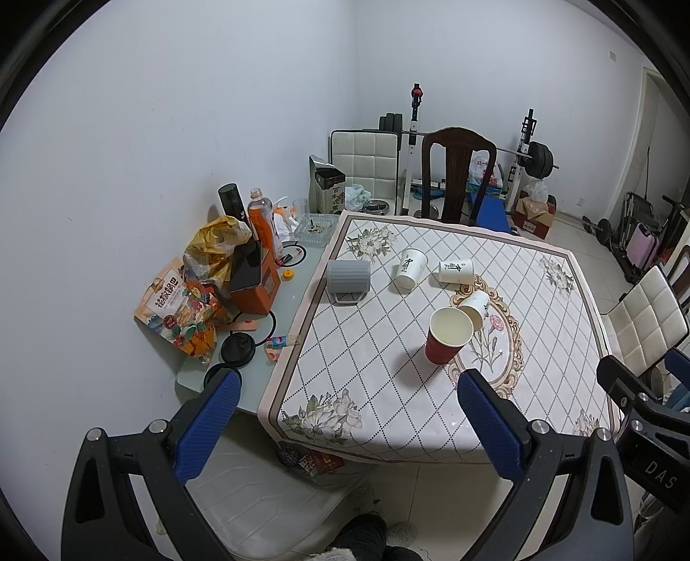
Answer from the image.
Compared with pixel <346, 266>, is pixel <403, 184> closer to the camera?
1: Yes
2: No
2

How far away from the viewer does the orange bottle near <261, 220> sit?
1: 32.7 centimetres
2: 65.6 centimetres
2

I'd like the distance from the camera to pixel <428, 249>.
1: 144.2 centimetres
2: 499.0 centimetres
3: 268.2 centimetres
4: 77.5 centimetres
4

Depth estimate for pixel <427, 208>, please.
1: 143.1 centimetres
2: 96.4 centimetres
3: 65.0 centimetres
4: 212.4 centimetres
1

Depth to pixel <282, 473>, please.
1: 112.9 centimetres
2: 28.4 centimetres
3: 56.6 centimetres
3

